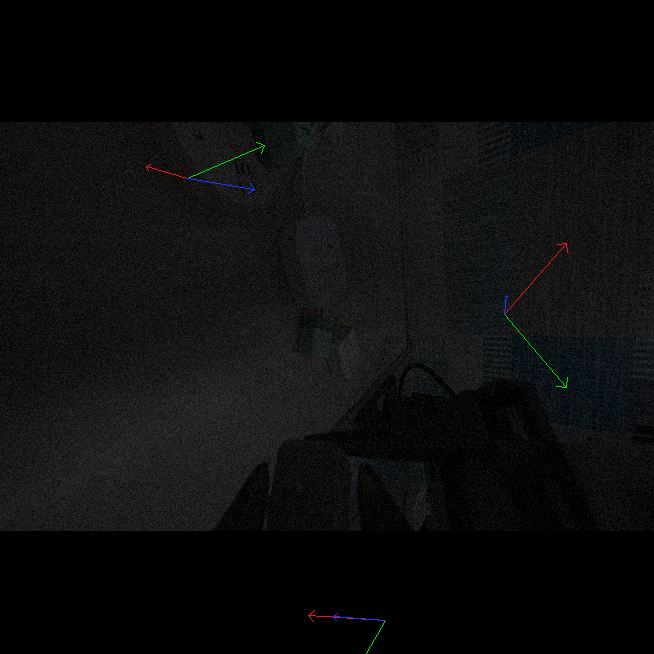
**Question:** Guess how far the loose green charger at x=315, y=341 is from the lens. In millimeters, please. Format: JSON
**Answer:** {"result_mm": 280}

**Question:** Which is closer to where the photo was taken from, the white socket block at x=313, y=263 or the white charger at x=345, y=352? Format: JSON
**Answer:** {"result": "white socket block"}

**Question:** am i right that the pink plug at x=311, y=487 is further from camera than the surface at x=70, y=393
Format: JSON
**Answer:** {"result": false}

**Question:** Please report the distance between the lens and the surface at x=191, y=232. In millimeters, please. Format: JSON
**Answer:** {"result_mm": 187}

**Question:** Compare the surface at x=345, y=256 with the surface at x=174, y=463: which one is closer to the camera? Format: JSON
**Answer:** {"result": "surface at x=174, y=463"}

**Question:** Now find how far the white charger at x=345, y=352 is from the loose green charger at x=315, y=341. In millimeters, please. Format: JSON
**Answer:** {"result_mm": 63}

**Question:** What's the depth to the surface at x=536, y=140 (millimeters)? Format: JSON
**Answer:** {"result_mm": 500}

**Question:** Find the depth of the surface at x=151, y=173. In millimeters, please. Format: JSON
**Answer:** {"result_mm": 165}

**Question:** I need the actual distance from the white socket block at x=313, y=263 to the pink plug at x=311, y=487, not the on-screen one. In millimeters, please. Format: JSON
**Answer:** {"result_mm": 221}

